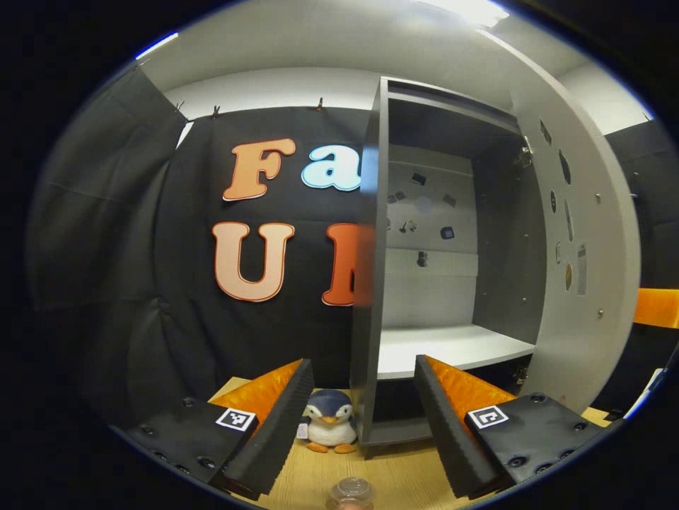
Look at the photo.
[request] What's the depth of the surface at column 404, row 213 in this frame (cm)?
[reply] 58.3 cm
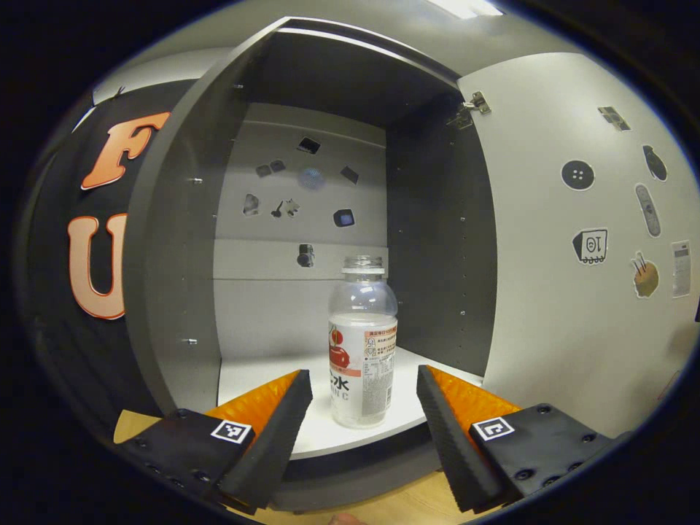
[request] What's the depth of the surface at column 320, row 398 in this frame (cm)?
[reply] 26.7 cm
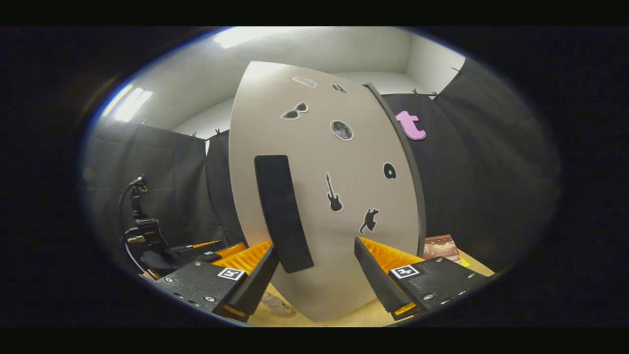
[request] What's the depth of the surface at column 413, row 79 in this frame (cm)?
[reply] 156.3 cm
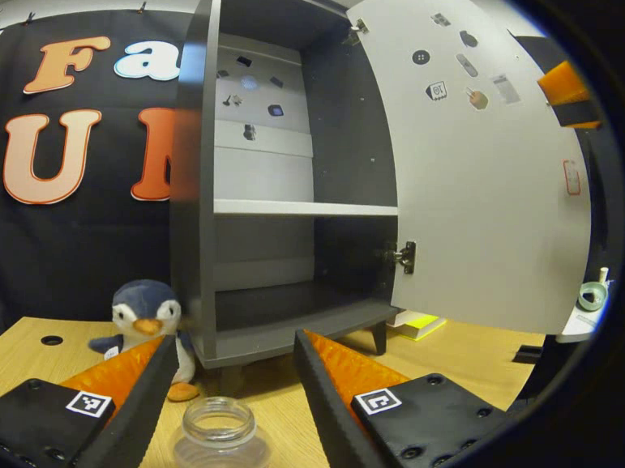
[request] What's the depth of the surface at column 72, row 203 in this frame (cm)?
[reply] 42.3 cm
